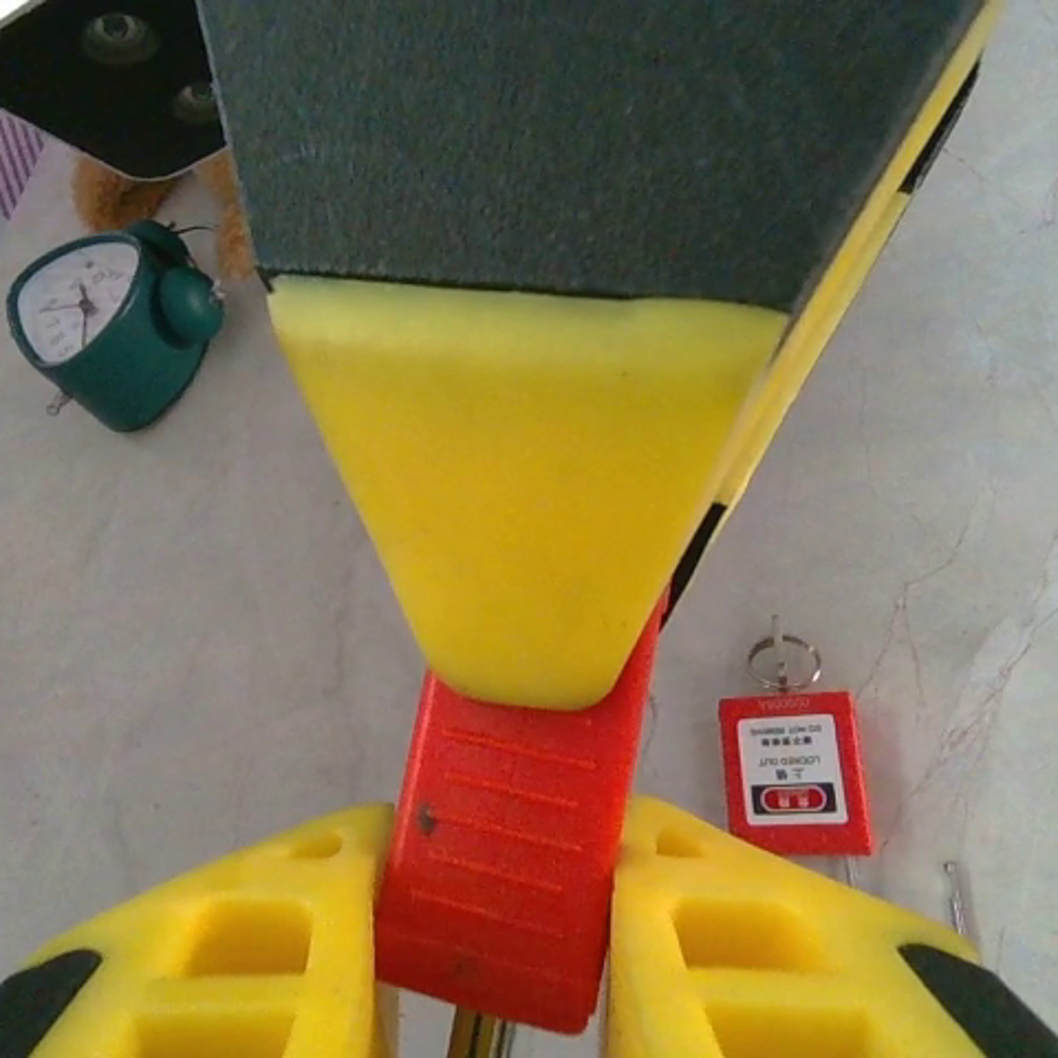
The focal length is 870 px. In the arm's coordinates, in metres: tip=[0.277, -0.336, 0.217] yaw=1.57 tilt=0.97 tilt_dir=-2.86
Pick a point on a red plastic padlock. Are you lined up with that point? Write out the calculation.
Red plastic padlock: at (501, 871)
Where the gripper would land if lowered vertically: (495, 859)
Gap right in the image ~ 0.009 m
Gap up in the image ~ -0.003 m
Image right, in the arm's axes = (cos(yaw), sin(yaw)) = (cos(1.57), sin(1.57)) = (0.001, 1.000)
Image up, in the arm's axes = (-sin(yaw), cos(yaw)) = (-1.000, 0.001)
Move = gap right * image right + gap up * image up = 0.009 * (0.001, 1.000) + (-0.003) * (-1.000, 0.001) = (0.003, 0.009) m
New position = tip + move = (0.277, -0.336) + (0.003, 0.009) = (0.280, -0.327) m
Distance to move = sqrt(0.003**2 + 0.009**2) = 0.009 m
Lined up (within 0.02 m)? 0.009 < 0.02, so yes
